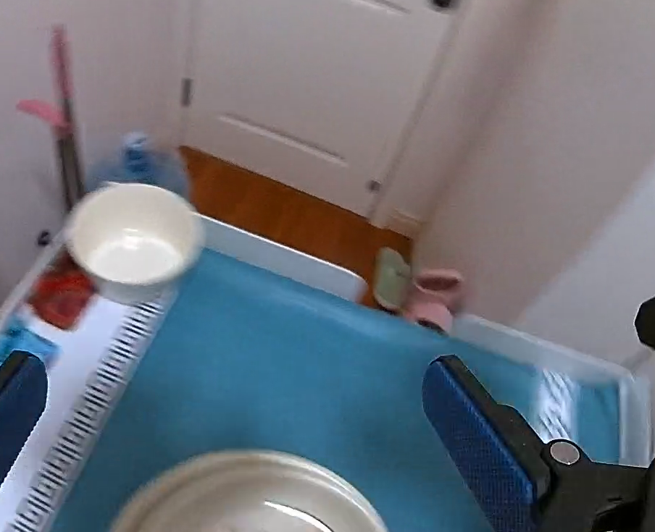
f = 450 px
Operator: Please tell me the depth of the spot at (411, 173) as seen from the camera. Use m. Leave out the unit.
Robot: 1.535
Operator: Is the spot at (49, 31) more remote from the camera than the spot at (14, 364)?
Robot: yes
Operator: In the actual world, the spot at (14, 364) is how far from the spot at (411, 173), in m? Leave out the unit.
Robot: 1.539
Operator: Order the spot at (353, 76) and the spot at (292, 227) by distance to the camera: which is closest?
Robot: spot at (353, 76)
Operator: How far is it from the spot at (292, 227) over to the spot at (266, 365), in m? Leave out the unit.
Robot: 1.242
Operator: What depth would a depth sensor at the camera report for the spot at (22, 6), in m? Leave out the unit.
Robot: 0.580
